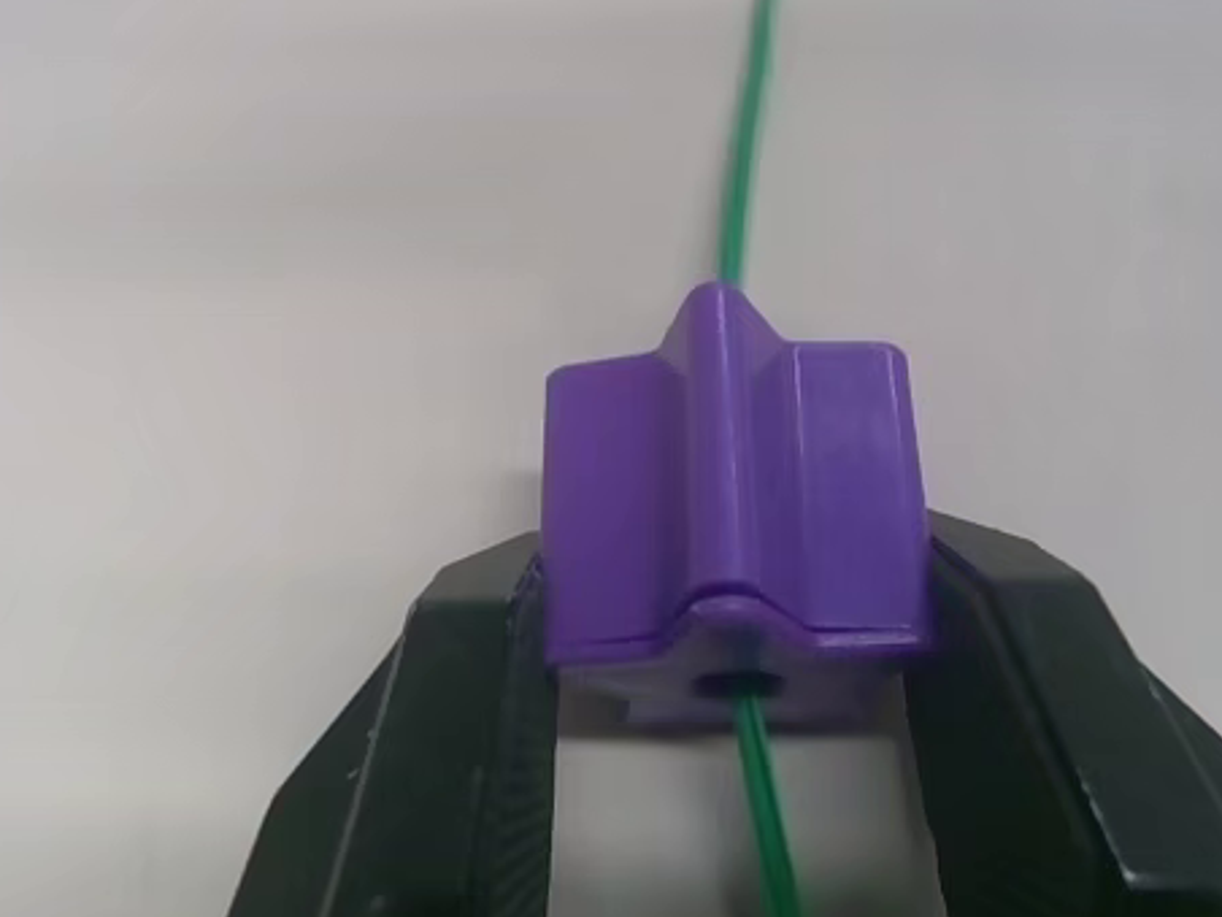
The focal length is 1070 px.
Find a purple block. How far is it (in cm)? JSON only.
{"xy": [736, 528], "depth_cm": 7.9}
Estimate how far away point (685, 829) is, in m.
0.094
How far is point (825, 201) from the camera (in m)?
0.126
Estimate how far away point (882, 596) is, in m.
0.081
